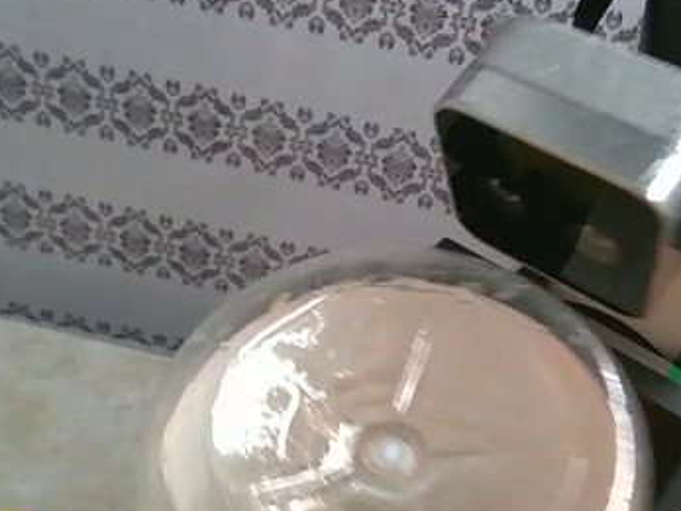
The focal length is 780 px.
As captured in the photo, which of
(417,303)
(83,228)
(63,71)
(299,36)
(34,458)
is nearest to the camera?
(417,303)

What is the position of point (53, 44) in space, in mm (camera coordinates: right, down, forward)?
(-247, -183, 702)

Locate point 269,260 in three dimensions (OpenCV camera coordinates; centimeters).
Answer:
(-6.6, 0.5, 75.7)

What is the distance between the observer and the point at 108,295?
807 millimetres

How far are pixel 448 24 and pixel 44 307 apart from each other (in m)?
0.500

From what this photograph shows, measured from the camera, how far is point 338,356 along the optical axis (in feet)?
0.311

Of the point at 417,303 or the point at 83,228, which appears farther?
the point at 83,228

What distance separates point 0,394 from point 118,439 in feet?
0.364

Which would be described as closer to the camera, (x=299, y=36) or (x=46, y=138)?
(x=299, y=36)

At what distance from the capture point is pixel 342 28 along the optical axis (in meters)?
0.650

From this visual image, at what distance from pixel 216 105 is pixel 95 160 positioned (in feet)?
0.439

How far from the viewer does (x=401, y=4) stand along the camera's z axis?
0.632 m

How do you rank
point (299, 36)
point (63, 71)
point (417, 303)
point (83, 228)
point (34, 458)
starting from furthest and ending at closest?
point (83, 228), point (63, 71), point (299, 36), point (34, 458), point (417, 303)

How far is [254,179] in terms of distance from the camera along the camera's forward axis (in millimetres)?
724

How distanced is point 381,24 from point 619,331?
0.523 metres

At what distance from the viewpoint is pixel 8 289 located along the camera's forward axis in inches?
32.51

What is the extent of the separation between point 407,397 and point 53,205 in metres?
0.740

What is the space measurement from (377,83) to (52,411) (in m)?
0.382

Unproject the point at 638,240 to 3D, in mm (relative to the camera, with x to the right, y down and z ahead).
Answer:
(46, -2, 116)

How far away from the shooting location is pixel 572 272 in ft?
0.445

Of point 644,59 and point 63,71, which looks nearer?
point 644,59

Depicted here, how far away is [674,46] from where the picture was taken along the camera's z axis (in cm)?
17.9

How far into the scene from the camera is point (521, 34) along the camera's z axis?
0.402 ft
